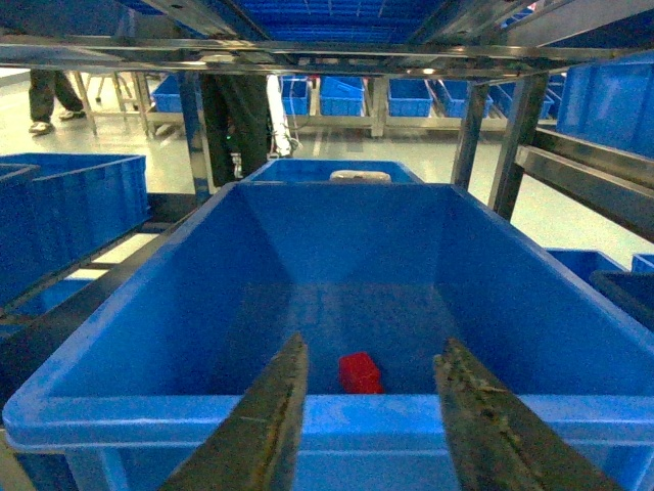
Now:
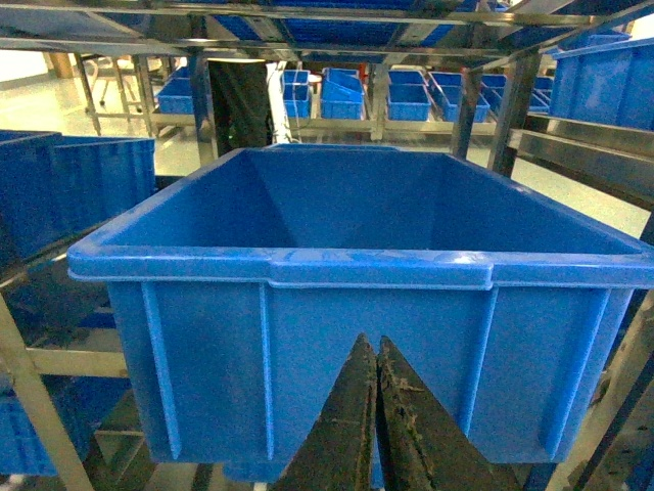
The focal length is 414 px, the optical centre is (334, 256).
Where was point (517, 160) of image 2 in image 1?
[524, 175]
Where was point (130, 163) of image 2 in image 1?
[119, 185]
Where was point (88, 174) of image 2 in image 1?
[73, 204]
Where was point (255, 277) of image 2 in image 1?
hidden
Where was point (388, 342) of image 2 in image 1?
on the gripper
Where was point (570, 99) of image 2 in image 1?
[582, 109]
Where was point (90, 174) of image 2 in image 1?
[76, 204]
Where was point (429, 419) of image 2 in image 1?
on the gripper
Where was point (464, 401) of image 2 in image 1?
out of view
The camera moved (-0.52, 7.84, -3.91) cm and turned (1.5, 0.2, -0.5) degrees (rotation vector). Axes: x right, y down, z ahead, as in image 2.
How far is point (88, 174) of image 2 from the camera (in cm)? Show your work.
Match in image 1: (73, 204)
Lens distortion: small
With the camera's turn undone = (73, 204) rotated by (-1.5, -0.2, 0.5) degrees = (72, 213)
Parallax in y = 213 - 174 = 39 px
Pixels from centre = 213 - 256 = -43 px
Depth = (focal length × move down - pixels from centre × move ahead) / parallax = (414 × 7.84 - (-43) × (-3.91)) / 39 = (3245.76 - 168.13) / 39 = 3077.63 / 39 = 78.9 cm
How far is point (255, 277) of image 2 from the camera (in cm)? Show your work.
Match in image 1: hidden, so can't triangulate
Depth ≈ 22.4 cm
